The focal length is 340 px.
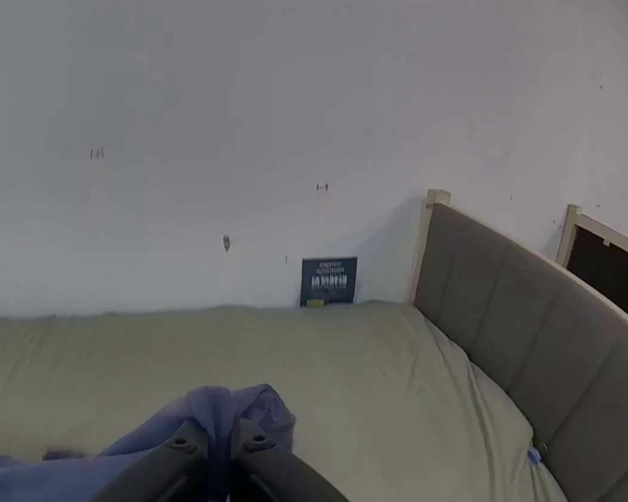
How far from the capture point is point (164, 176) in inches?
32.38

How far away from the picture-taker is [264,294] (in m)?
1.02

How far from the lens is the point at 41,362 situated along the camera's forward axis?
588 mm

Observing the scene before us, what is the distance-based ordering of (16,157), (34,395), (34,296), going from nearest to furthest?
(34,395) < (16,157) < (34,296)

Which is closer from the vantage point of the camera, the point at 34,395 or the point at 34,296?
the point at 34,395

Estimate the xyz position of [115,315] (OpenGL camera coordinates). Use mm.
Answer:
(-562, -183, -838)

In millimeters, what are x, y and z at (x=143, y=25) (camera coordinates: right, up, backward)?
(-386, 594, -666)

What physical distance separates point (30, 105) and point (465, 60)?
4.226 ft

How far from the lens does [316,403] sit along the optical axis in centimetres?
61.9

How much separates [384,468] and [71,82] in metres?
1.11

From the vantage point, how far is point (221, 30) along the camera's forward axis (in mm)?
731

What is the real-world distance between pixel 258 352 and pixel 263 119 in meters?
0.59

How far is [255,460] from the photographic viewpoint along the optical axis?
0.248ft

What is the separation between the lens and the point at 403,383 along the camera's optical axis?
684 mm

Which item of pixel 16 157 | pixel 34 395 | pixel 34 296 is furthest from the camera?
pixel 34 296

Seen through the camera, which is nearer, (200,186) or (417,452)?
(417,452)

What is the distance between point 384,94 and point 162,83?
599 millimetres

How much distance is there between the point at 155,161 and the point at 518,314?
922 millimetres

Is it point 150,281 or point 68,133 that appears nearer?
point 68,133

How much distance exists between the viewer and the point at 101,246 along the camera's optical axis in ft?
2.72

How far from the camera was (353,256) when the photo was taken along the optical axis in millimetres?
1058

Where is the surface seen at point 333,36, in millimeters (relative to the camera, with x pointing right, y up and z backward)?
(88, 575, -812)

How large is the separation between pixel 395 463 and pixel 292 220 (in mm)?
676
